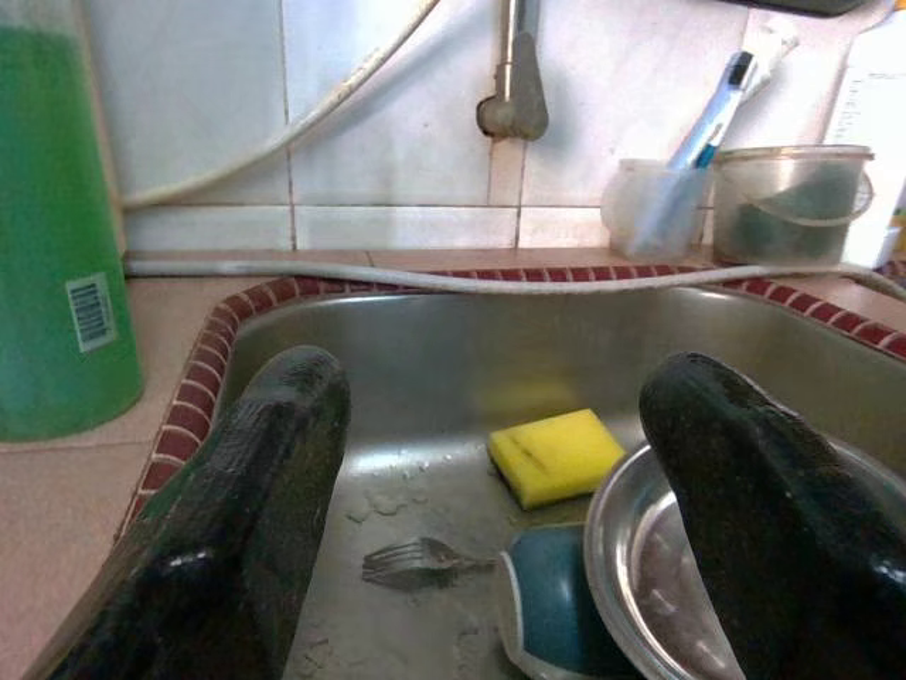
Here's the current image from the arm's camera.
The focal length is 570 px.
[request] How wide does the yellow sponge seen at <552, 459> measure?
[reply] Approx. 6.3 centimeters
[request] Estimate the physical length of the yellow sponge seen at <552, 459> from the picture.
[reply] Approx. 9.2 centimeters
[request] Which is more close to camera, the fork seen at <422, 560> or the yellow sponge seen at <552, 459>?
[reply] The fork
